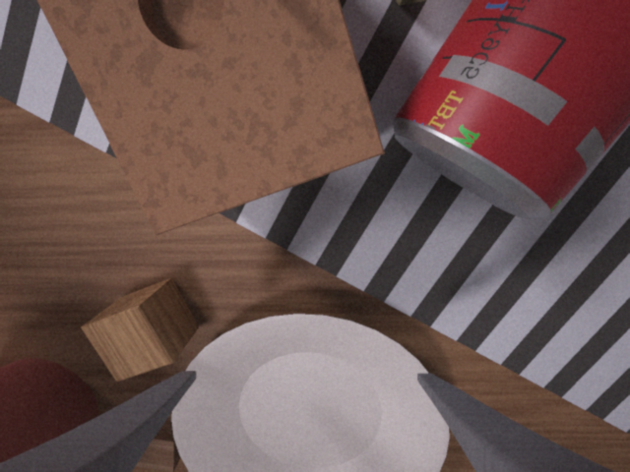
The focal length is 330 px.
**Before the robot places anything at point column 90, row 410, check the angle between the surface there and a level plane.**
78°

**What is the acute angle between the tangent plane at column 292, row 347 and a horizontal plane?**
27°

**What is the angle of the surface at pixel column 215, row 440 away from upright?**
61°

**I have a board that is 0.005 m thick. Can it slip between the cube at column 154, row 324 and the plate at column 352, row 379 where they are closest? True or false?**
true

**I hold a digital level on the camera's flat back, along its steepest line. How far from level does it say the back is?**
17°

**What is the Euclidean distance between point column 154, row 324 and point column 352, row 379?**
0.113 m

